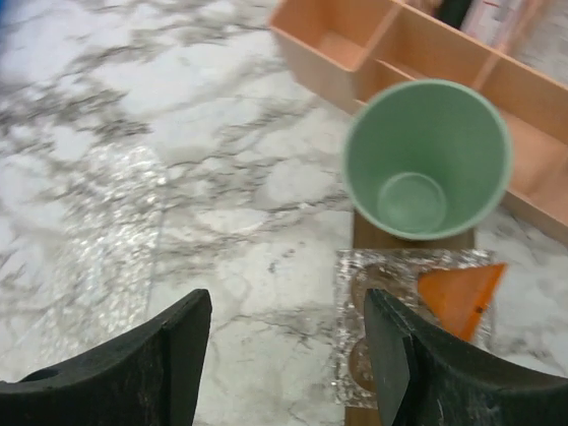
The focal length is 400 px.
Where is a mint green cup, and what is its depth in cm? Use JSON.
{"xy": [427, 170], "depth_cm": 32.2}
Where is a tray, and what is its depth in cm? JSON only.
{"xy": [348, 50], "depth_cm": 38.2}
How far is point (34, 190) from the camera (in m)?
0.447
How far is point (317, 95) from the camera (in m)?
0.389
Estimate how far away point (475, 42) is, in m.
0.275
